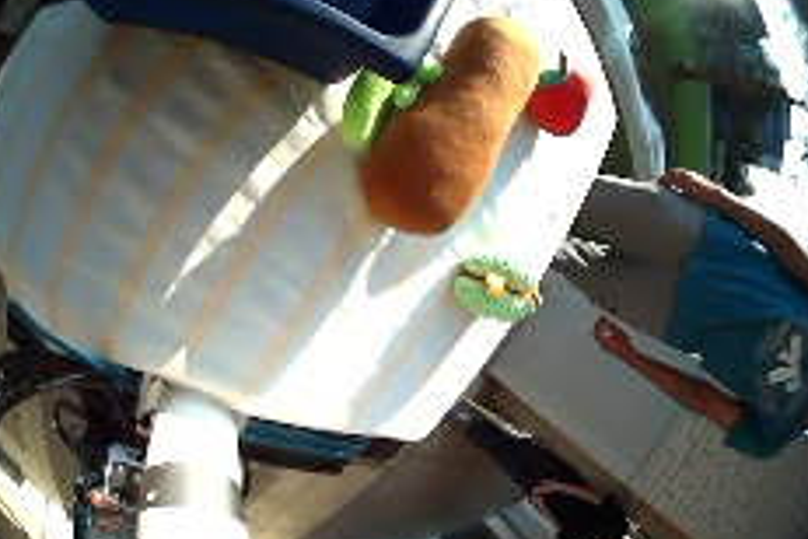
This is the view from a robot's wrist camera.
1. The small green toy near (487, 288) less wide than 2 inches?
No.
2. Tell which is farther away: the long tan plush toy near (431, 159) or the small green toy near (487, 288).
Of the two, the long tan plush toy near (431, 159) and the small green toy near (487, 288), the farther is the small green toy.
